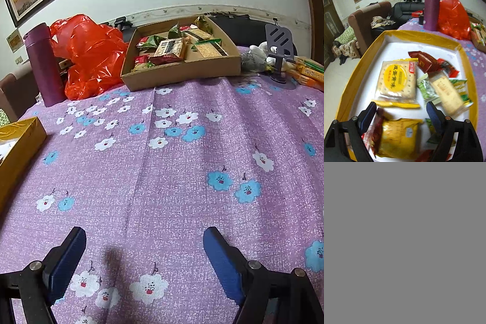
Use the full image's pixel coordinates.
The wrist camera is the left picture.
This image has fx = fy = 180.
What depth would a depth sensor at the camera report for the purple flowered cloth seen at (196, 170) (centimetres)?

16.0

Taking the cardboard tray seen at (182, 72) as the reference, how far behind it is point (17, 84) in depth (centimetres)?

64.0

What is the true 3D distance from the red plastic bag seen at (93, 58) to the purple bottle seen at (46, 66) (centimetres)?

12.2

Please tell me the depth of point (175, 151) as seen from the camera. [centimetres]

18.2

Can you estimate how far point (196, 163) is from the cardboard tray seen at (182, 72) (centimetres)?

17.3

